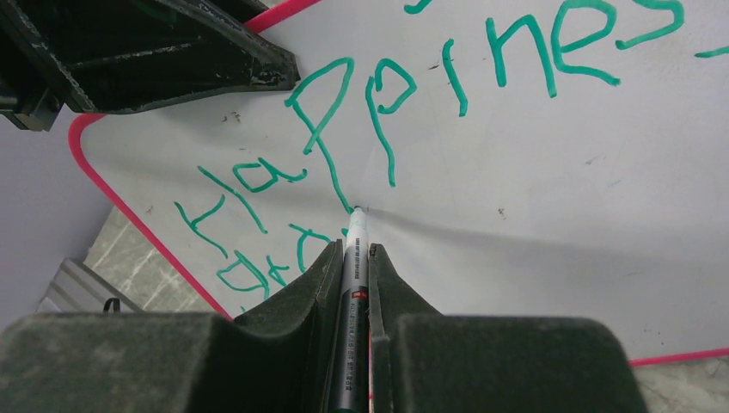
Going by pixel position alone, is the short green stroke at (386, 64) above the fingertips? Yes.
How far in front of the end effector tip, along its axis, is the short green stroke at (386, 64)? 6.2 cm.
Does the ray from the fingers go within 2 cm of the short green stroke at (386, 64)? No.
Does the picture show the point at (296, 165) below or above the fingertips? Above.
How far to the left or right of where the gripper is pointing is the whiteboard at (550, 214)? 9.4 cm right.
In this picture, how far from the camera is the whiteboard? 18.4 cm.
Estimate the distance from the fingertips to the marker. 6.7 cm.
